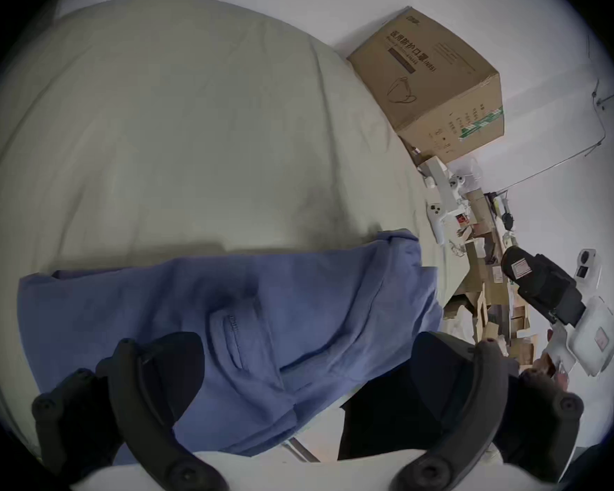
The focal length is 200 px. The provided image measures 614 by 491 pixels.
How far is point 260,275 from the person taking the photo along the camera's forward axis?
14.9cm

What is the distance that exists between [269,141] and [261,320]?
19.4cm

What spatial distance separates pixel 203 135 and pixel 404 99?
76.7 cm

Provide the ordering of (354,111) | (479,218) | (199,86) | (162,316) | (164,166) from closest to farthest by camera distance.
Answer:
1. (162,316)
2. (164,166)
3. (199,86)
4. (354,111)
5. (479,218)

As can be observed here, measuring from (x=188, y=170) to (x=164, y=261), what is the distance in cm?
8.3

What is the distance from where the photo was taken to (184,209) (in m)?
0.137

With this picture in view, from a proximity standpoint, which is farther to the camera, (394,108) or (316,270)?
(394,108)

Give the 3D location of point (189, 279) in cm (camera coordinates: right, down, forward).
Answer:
(-8.2, 2.3, 12.1)

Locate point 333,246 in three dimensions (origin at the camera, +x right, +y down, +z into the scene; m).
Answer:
(0.031, 0.002, 0.224)

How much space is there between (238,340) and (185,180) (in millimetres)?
132

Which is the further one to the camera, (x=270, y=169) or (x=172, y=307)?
(x=270, y=169)

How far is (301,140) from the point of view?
247 mm

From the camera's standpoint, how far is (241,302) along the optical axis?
0.129m

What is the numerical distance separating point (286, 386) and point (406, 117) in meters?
0.829

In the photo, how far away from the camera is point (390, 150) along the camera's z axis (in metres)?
0.468

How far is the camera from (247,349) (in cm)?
11.7

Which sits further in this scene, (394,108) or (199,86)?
(394,108)

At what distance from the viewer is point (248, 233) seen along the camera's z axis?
16.6cm

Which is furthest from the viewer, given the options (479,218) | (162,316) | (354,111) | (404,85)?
(479,218)

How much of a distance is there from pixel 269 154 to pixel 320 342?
0.199 metres

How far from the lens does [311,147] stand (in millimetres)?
255

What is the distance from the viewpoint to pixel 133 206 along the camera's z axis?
0.111 metres

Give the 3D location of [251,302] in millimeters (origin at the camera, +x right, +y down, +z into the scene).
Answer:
(-39, 40, 132)
